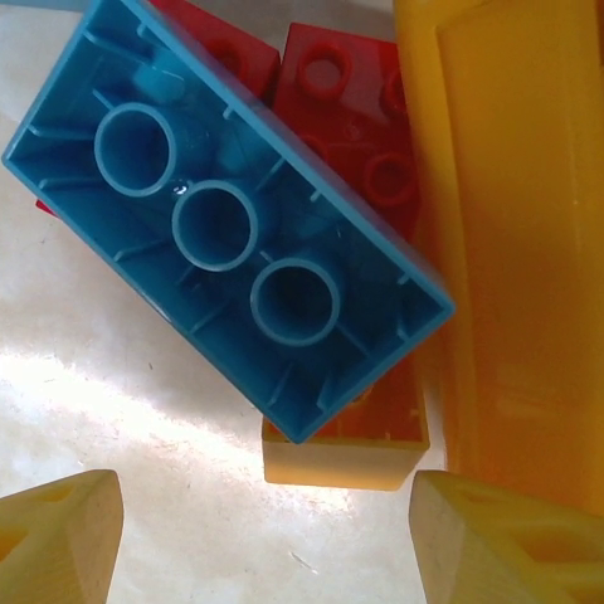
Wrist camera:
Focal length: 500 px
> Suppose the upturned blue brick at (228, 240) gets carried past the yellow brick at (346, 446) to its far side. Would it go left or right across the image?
right
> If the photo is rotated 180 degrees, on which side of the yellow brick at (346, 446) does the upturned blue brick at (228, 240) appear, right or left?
right
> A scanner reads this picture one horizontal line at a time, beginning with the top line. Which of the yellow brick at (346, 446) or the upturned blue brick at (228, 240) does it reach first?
the upturned blue brick
